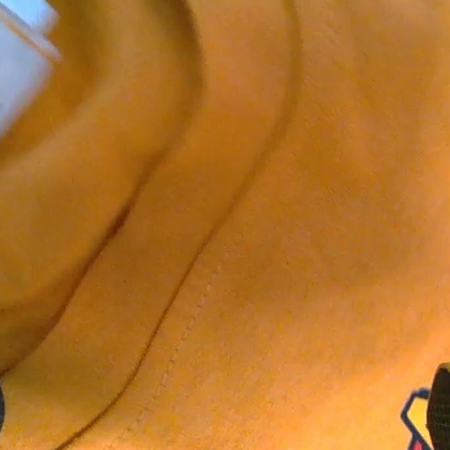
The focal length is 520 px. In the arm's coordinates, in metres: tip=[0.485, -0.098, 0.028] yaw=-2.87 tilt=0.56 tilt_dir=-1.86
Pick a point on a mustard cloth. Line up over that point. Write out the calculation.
Mustard cloth: at (329, 123)
Going straight down, the gripper lands at: (195, 369)
Gap right in the image ≈ 0.028 m
Gap up in the image ≈ 0.050 m
Image right, in the arm's axes = (cos(yaw), sin(yaw)) = (cos(-2.87), sin(-2.87)) = (-0.963, -0.268)
Image up, in the arm's axes = (-sin(yaw), cos(yaw)) = (0.268, -0.963)
Move = gap right * image right + gap up * image up = 0.028 * (-0.963, -0.268) + 0.050 * (0.268, -0.963) = (-0.014, -0.056) m
Target = tip + move = (0.485, -0.098) + (-0.014, -0.056) = (0.471, -0.154) m
Distance to move = sqrt((-0.014)^2 + (-0.056)^2) = 0.058 m
Already lined up (within 0.02 m)? 0.058 >= 0.02, so no
